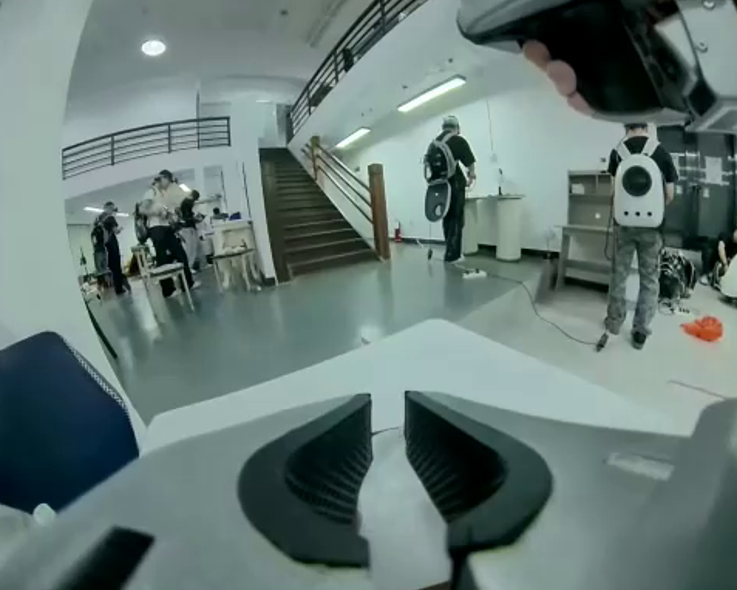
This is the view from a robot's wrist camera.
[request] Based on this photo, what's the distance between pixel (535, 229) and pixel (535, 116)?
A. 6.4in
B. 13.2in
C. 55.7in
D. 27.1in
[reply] C. 55.7in
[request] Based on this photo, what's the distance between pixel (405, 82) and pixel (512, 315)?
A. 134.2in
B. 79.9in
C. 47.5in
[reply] A. 134.2in
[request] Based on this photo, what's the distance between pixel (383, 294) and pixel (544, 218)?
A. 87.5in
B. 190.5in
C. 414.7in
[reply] A. 87.5in
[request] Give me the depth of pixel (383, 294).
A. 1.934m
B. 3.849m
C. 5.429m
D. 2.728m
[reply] A. 1.934m
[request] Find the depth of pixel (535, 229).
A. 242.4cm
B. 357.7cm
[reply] A. 242.4cm
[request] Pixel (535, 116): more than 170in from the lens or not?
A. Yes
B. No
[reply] B. No
